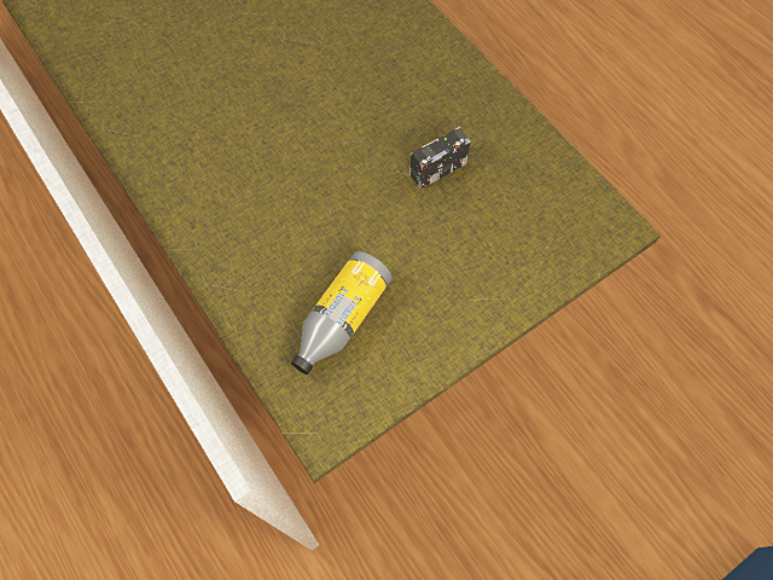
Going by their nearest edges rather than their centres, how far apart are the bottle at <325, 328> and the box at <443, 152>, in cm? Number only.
18
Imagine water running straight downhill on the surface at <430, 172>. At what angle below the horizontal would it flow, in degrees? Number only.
90
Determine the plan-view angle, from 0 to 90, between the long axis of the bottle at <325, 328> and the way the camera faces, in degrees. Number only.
32
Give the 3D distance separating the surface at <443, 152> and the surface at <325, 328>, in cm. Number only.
35
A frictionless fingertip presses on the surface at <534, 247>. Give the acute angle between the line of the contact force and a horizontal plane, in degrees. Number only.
90
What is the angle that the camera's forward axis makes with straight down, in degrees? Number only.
24
